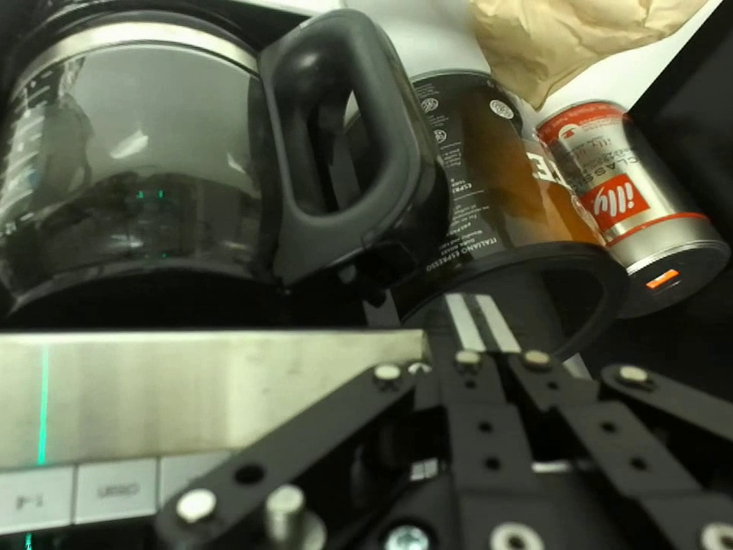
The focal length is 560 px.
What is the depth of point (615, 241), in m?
0.366
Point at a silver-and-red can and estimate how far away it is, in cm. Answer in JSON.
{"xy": [666, 243], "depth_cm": 35.1}
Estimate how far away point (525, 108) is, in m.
0.366
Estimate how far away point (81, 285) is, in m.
0.184
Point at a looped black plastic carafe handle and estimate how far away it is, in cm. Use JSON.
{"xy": [333, 59], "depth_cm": 25.4}
